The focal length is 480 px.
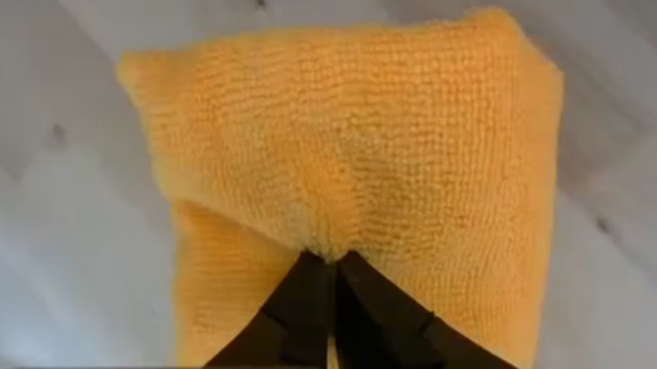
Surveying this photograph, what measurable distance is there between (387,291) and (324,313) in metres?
0.014

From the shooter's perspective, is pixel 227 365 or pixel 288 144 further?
pixel 288 144

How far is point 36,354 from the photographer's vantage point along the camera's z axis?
10.46 inches

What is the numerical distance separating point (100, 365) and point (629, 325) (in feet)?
0.820

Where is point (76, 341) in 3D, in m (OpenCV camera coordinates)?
(-0.140, 0.087, 0.254)

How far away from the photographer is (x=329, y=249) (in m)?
0.103

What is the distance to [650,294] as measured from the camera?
0.172m

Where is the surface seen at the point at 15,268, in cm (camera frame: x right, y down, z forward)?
(-17.4, 4.7, 25.2)

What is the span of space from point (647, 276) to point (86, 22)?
0.239 metres

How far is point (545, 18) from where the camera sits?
6.29 inches

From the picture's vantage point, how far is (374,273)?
90 mm

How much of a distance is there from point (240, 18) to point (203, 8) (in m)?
0.016

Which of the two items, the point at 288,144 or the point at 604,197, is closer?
the point at 288,144

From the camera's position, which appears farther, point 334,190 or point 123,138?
point 123,138

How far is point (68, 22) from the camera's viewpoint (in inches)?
8.05

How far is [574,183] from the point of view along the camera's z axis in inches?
6.67

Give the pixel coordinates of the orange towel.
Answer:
(377, 144)

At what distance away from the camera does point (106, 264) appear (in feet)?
0.766
